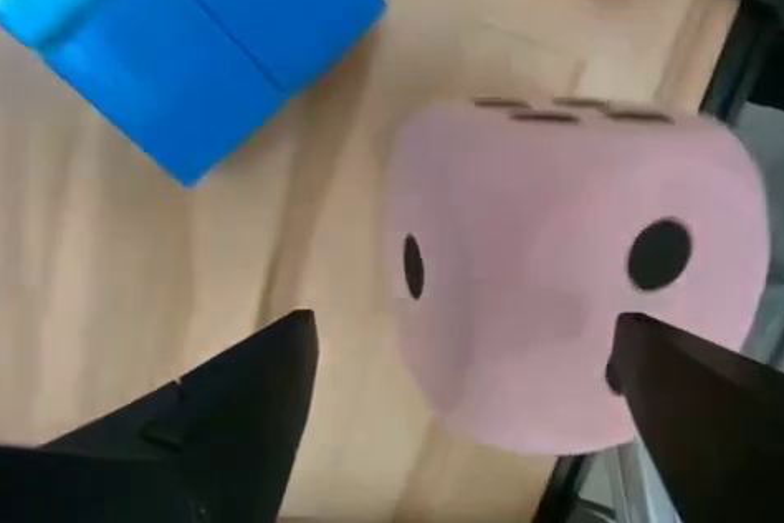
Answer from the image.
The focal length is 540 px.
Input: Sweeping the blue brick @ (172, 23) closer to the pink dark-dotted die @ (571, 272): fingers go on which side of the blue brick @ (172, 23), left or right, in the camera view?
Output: Left
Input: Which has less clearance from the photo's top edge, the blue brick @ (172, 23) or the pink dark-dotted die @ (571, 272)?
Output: The blue brick
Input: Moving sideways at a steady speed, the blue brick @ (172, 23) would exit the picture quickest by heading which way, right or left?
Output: Left
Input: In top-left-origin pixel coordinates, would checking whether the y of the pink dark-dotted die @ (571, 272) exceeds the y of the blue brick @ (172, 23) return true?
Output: Yes
